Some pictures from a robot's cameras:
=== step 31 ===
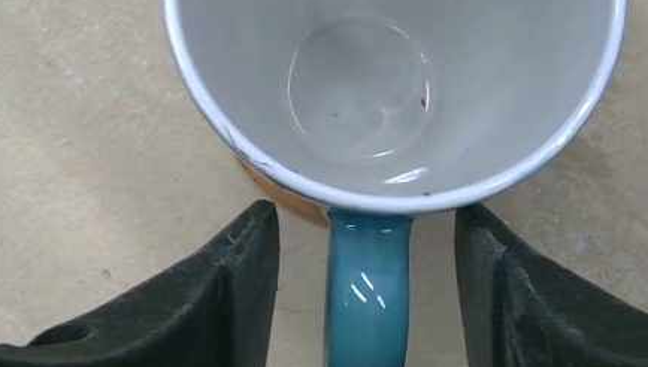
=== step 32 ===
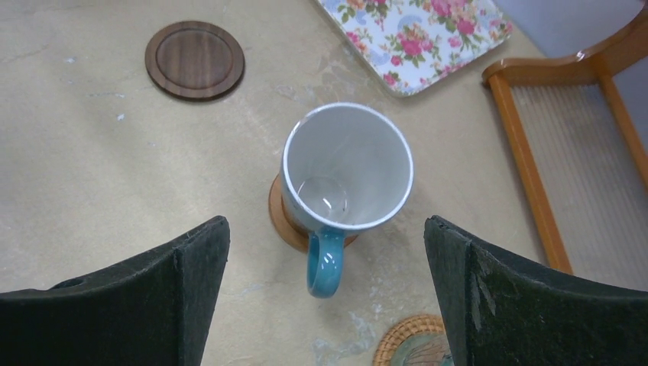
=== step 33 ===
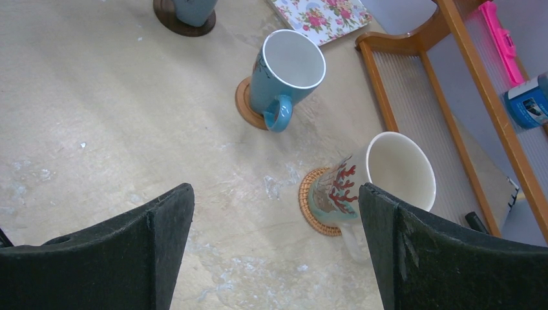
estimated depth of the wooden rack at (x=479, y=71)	39 cm.
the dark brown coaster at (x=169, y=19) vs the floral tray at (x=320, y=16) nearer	The dark brown coaster.
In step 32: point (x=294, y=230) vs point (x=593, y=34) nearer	Point (x=294, y=230).
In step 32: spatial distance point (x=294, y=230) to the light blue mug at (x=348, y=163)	8 cm.
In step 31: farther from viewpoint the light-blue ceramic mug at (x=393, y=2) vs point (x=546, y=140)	The light-blue ceramic mug at (x=393, y=2).
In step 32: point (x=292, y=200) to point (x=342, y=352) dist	15 cm.
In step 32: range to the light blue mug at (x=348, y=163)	25 cm.
